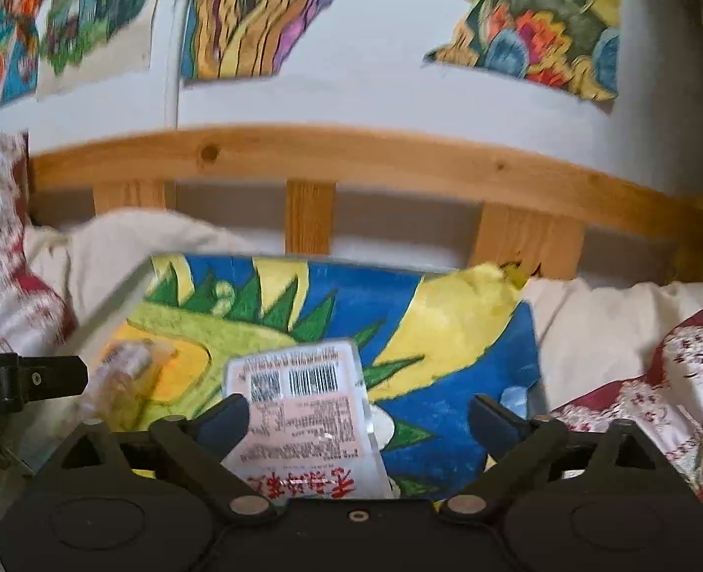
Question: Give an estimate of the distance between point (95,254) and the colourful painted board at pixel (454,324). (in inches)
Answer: 14.2 inches.

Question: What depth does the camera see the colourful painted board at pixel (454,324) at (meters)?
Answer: 0.292 meters.

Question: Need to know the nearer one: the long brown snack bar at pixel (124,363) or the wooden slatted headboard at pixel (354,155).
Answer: The long brown snack bar.

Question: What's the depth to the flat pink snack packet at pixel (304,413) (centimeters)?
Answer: 22.6 centimeters.

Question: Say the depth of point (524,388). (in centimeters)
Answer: 21.4 centimeters.

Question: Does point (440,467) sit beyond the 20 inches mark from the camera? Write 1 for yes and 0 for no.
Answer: 0

